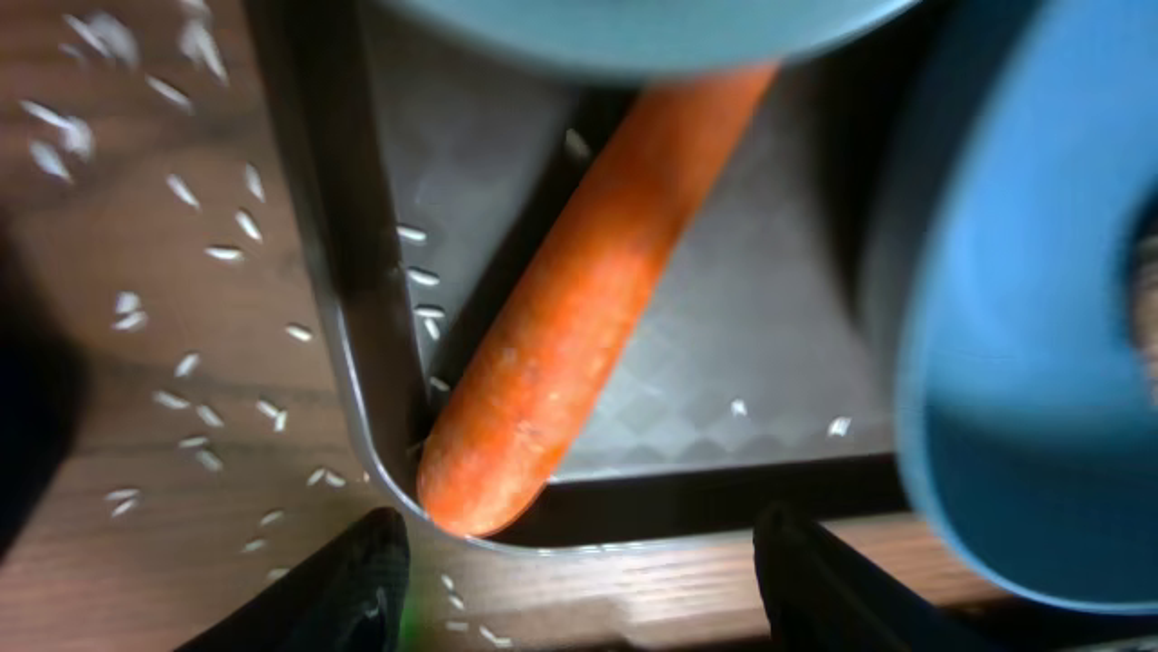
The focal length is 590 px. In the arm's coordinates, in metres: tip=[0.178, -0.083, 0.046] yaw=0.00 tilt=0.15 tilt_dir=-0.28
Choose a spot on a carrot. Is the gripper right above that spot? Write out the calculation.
Carrot: at (520, 406)
Spot straight below the gripper: (558, 416)
Offset right in the picture ≈ -0.007 m
Offset up in the picture ≈ 0.003 m
Picture right, in the arm's axes = (cos(yaw), sin(yaw)) = (cos(0.00), sin(0.00)) = (1.000, 0.000)
Picture up, in the arm's axes = (-sin(yaw), cos(yaw)) = (0.000, 1.000)
Move = offset right × picture right + offset up × picture up = -0.007 × (1.000, 0.000) + 0.003 × (0.000, 1.000) = (-0.007, 0.003) m
New position = tip + move = (0.178, -0.083) + (-0.007, 0.003) = (0.171, -0.080) m
Distance to move = √((-0.007)² + 0.003²) = 0.008 m
Lined up (within 0.02 m)? 0.008 < 0.02, so yes
